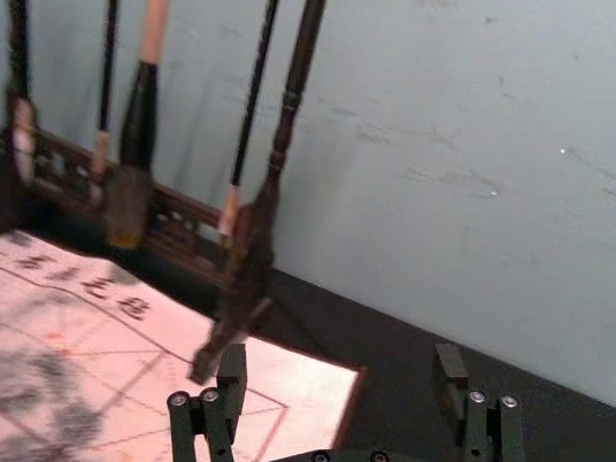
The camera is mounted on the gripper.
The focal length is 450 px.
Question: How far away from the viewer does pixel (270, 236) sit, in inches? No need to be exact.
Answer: 13

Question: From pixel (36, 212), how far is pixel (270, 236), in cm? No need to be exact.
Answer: 26

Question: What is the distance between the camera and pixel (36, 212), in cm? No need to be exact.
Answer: 44

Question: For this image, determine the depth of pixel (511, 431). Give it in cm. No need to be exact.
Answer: 13

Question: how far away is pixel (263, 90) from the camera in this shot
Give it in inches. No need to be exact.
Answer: 17

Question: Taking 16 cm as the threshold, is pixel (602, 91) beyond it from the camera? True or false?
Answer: True.

